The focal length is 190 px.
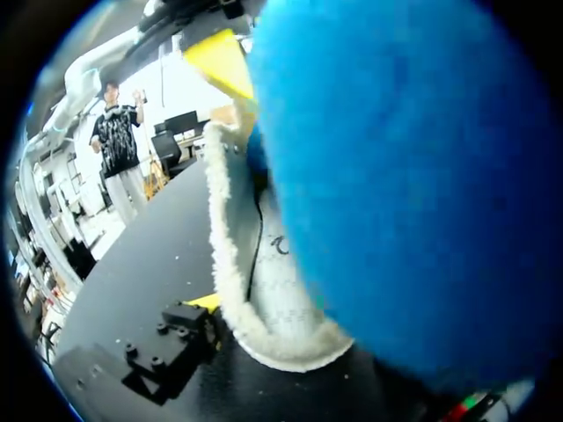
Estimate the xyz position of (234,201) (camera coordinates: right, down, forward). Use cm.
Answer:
(-3.7, -1.4, 11.0)

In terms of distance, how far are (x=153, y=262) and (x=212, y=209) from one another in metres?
0.125

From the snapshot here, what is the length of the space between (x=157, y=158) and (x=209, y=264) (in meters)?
2.544

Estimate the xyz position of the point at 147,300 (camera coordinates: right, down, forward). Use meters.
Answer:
(-0.124, 0.064, 0.109)

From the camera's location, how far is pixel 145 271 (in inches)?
5.40

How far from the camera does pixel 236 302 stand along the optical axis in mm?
64

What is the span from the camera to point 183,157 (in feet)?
7.550

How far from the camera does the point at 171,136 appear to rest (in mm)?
2057

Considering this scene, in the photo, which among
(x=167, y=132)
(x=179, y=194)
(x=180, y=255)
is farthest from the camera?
(x=167, y=132)

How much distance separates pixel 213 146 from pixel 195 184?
0.275 meters

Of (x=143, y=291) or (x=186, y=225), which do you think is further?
(x=186, y=225)

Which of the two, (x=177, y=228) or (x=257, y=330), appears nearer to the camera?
(x=257, y=330)

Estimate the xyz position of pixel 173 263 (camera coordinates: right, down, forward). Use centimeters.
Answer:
(-11.5, 3.7, 14.7)

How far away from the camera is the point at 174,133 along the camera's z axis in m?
2.278

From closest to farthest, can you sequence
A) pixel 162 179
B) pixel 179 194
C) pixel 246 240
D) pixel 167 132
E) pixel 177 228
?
pixel 246 240, pixel 177 228, pixel 179 194, pixel 167 132, pixel 162 179

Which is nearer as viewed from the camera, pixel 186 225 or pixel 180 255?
pixel 180 255

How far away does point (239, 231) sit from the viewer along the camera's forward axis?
0.361 feet

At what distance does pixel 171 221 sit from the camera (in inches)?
8.37

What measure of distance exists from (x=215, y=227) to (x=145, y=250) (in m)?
0.159

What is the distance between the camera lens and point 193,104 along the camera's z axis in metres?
2.372

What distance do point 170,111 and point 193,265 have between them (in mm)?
3584

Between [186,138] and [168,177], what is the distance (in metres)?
1.059

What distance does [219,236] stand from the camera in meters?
0.085
